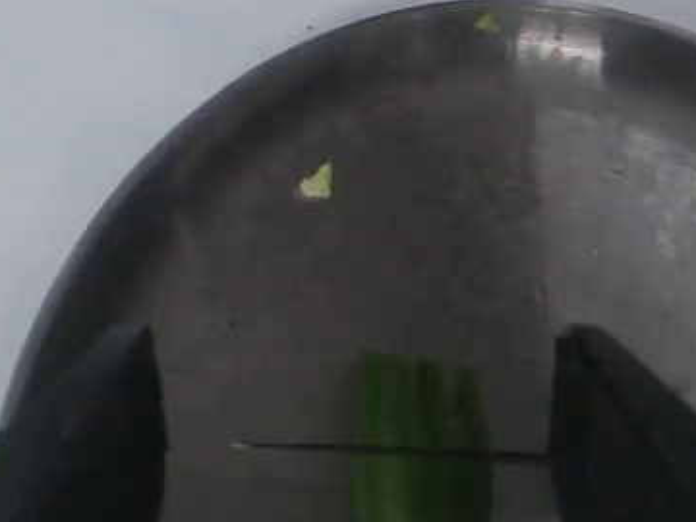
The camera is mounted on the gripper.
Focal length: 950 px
Operator question: how far should I jog the arm left/right and up/down to center on the dark green vegetable?
a. 1.4 cm right and 6.7 cm up
b. 1.4 cm right and 6.7 cm down
b

please estimate depth for the dark green vegetable
a. 20.2 cm
b. 81.6 cm
c. 32.2 cm
d. 51.2 cm
a

What forward advance puts the fingertips level with the shiny steel plate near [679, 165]?
a. 28.0 cm
b. 14.9 cm
b

Should the jaws be shifted right to match up with the shiny steel plate?
a. Yes
b. No
a

